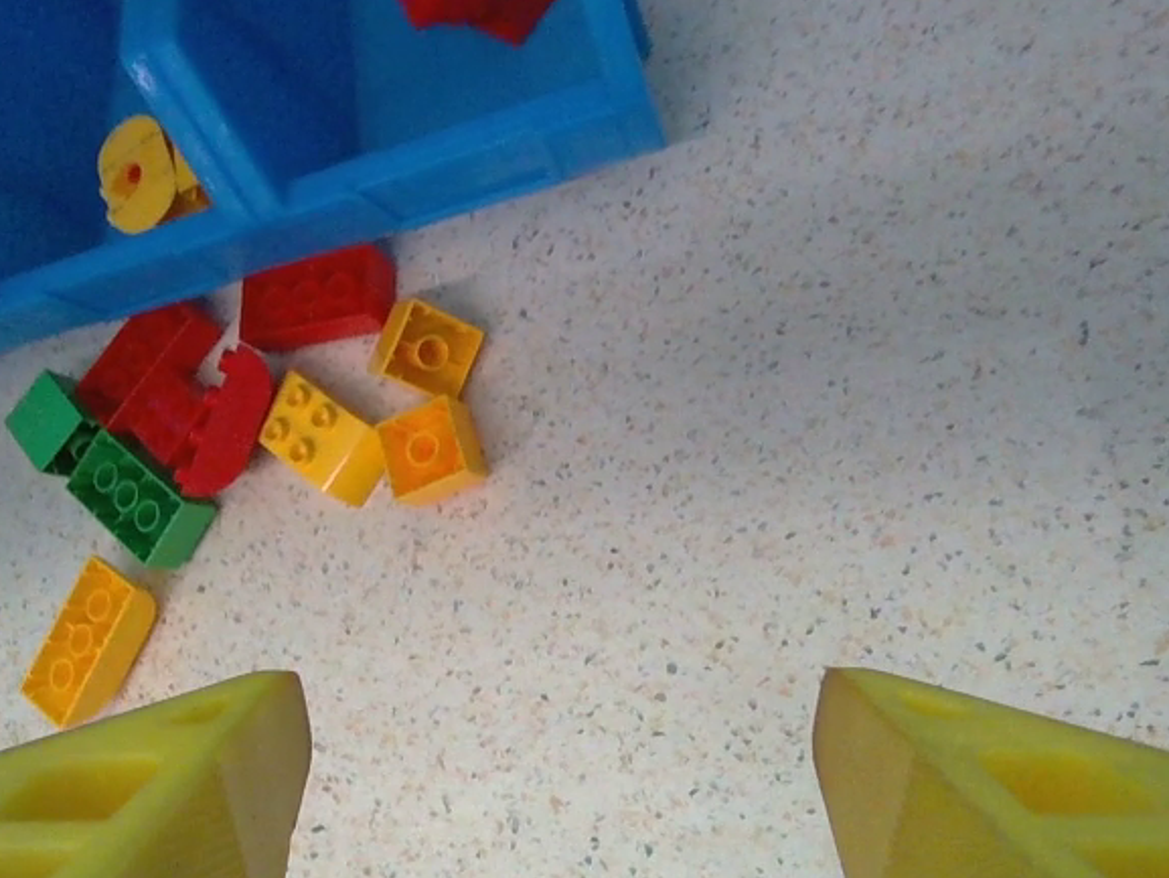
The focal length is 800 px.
Does the green brick near (x=128, y=493) appear to the left or to the right of the yellow brick near (x=313, y=432) in the frame?
left

Hey, quick question: would the yellow brick near (x=313, y=432) be narrow enough for the gripper if the fingers open to 6 cm?
yep

